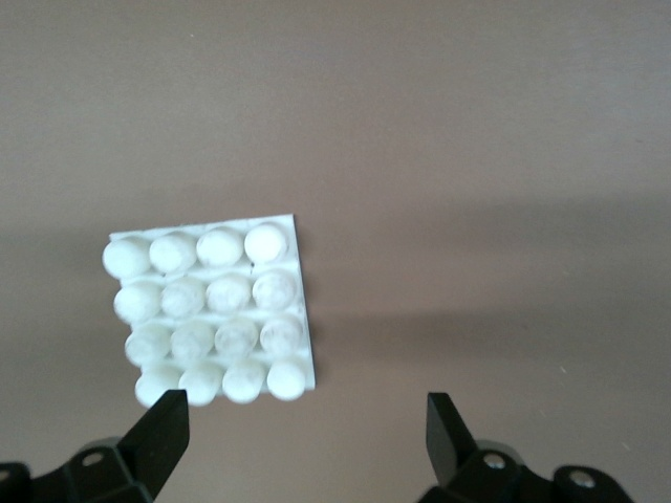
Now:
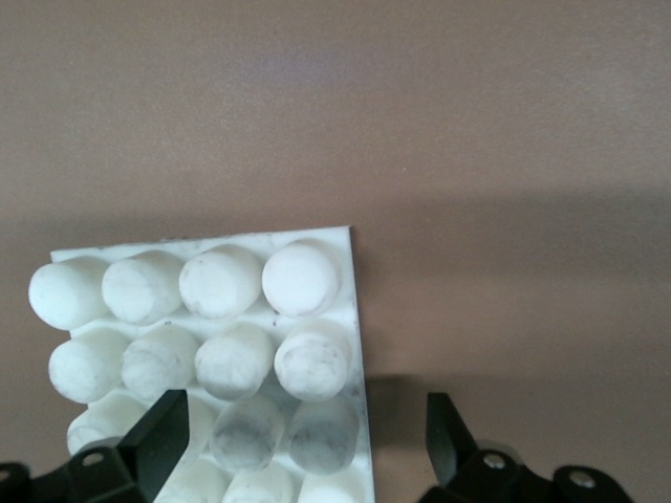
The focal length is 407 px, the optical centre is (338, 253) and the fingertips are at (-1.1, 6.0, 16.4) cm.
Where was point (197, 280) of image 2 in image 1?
[207, 246]
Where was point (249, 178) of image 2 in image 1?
[233, 187]
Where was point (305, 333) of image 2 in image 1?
[269, 274]
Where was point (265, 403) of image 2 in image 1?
[247, 319]
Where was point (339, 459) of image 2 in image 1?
[290, 344]
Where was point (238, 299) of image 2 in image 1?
[231, 256]
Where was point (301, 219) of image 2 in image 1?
[265, 210]
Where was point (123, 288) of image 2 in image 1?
[163, 252]
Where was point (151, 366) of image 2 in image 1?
[180, 297]
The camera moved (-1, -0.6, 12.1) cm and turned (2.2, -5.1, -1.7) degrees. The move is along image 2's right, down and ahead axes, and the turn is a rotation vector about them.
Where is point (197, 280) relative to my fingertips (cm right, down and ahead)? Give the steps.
In image 1: (207, 246)
Lens distortion: small
With the camera's turn undone = (207, 246) rotated by (-2.2, 5.1, 1.7) degrees = (246, 258)
Disparity in x = 246 − 197 = 49 px
Pixels from centre = 246 − 338 = -92 px
Depth = (focal length × move right − pixels from centre × move ahead) ÷ disparity = (407 × (-1) − (-92) × 12.1) ÷ 49 = (-407 − (-1113.2)) ÷ 49 = 706.2 ÷ 49 = 14.4 cm
Right of the camera = (x − centre x) × depth ÷ focal length = (197 − 338) × 14.4 ÷ 407 = -5.0 cm
Down from the camera = (y − centre y) × depth ÷ focal length = (280 − 253) × 14.4 ÷ 407 = 1.0 cm
Offset = (right, down, depth) − fingertips = (-5.0, 1.0, 14.4) − (-1.1, 6.0, 16.4) = (-3.9, -5.0, -2.0) cm
Would closing now pinch that exact spot? no
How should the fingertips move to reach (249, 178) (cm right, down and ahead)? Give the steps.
In image 1: (233, 187)
Lens distortion: small
With the camera's turn undone = (233, 187) rotated by (-2.2, 5.1, 1.7) degrees = (273, 202)
Disparity in x = 273 − 249 = 24 px
Pixels from centre = 273 − 338 = -65 px
Depth = (focal length × move right − pixels from centre × move ahead) ÷ disparity = (407 × (-1) − (-65) × 12.1) ÷ 24 = (-407 − (-786.5)) ÷ 24 = 379.5 ÷ 24 = 15.8 cm
Right of the camera = (x − centre x) × depth ÷ focal length = (249 − 338) × 15.8 ÷ 407 = -3.5 cm
Down from the camera = (y − centre y) × depth ÷ focal length = (178 − 253) × 15.8 ÷ 407 = -2.9 cm
Offset = (right, down, depth) − fingertips = (-3.5, -2.9, 15.8) − (-1.1, 6.0, 16.4) = (-2.4, -8.9, -0.6) cm
Would closing now pinch that exact spot? no
